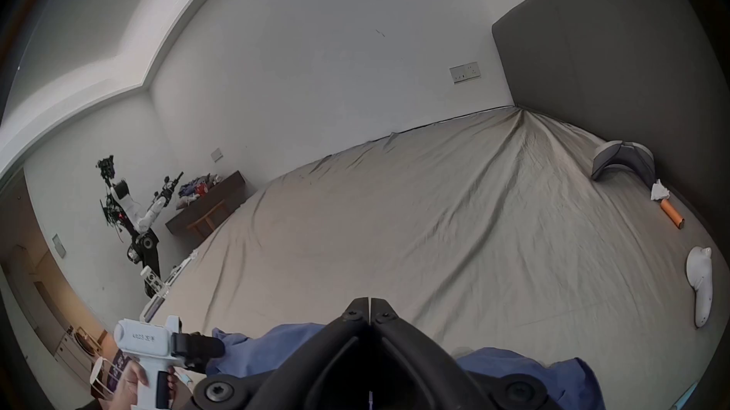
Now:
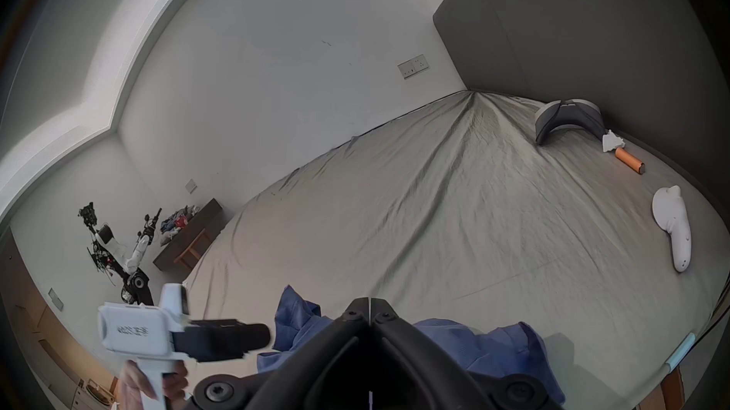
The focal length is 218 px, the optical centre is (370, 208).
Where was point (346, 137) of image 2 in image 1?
[386, 132]
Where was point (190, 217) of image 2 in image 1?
[211, 186]
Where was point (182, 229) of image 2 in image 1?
[201, 196]
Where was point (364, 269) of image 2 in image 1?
[411, 280]
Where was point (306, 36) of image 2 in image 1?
[360, 23]
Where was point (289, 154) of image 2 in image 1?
[323, 140]
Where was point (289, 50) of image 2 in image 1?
[340, 34]
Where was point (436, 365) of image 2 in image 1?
on the gripper
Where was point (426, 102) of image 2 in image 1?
[471, 111]
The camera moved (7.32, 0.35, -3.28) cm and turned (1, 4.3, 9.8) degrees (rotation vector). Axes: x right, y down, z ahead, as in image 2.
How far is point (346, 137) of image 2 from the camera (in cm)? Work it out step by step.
In image 1: (386, 132)
Lens distortion: small
With the camera's turn undone = (386, 132) rotated by (-1, -4.3, -9.8) degrees = (357, 136)
Disparity in x = 357 - 346 = 11 px
Pixels from centre = 357 - 370 = -13 px
Depth = (focal length · move right - pixels from centre · move ahead) / disparity = (218 · 7.32 - (-13) · (-3.28)) / 11 = (1595.76 - 42.64) / 11 = 1553.12 / 11 = 141.2 cm
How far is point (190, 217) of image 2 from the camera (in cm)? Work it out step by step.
In image 1: (211, 186)
Lens distortion: too large to triangulate
Depth ≈ 155.2 cm
